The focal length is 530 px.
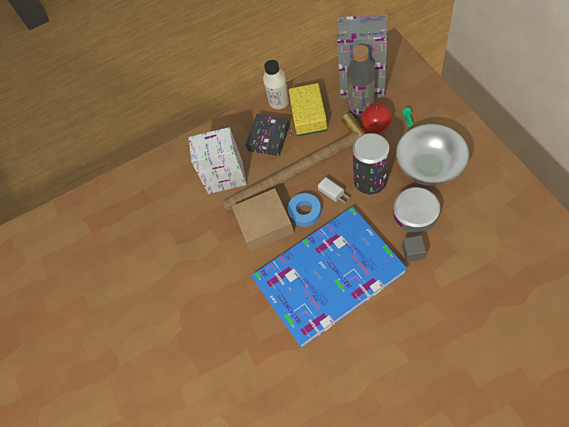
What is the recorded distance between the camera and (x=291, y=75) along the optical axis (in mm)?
2426

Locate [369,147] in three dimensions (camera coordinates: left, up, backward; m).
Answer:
(-0.154, 0.119, -0.956)

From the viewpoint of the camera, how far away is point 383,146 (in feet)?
3.129

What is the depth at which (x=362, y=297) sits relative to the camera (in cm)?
93.4

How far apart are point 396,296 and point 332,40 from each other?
5.982 feet

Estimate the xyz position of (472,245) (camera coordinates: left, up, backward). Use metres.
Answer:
(-0.346, -0.060, -0.971)

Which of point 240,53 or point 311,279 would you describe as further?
point 240,53

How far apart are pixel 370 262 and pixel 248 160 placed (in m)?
0.351

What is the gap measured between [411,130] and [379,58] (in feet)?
0.522

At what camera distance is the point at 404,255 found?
3.209 ft

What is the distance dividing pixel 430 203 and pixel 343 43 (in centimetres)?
35.2

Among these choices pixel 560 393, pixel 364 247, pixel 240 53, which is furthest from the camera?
pixel 240 53

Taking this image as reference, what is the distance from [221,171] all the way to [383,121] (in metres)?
0.344

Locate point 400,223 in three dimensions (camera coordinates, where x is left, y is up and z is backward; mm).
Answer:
(-217, -18, -989)

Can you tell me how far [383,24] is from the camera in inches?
40.26

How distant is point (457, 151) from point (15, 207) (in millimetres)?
1959

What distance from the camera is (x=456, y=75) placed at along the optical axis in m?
1.448

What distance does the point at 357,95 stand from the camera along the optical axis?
3.526 ft

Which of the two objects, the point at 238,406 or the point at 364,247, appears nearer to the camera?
the point at 238,406

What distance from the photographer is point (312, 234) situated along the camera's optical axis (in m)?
1.004

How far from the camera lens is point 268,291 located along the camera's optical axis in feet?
3.158

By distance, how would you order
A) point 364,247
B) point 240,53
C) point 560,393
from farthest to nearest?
1. point 240,53
2. point 364,247
3. point 560,393

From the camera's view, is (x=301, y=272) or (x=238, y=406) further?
(x=301, y=272)
